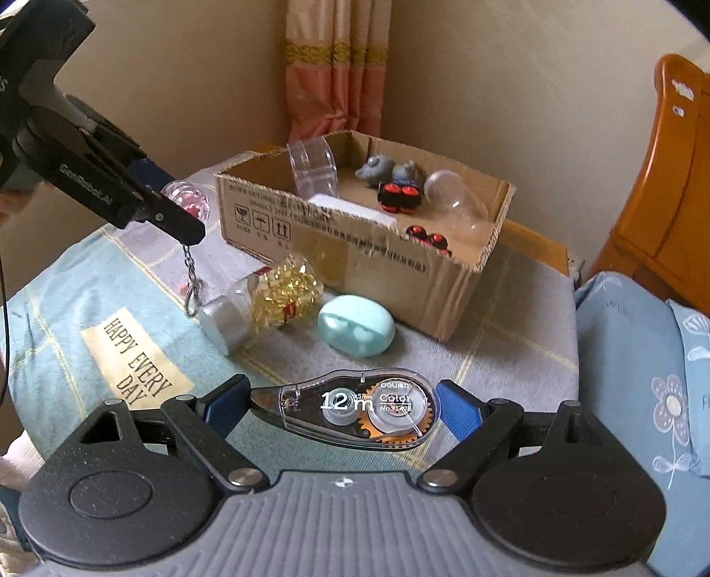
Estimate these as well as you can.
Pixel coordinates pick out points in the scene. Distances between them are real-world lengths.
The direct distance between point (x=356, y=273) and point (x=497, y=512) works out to 228 millimeters.
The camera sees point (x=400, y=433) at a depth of 125 millimeters.
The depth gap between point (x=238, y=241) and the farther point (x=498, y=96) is 377 millimeters.
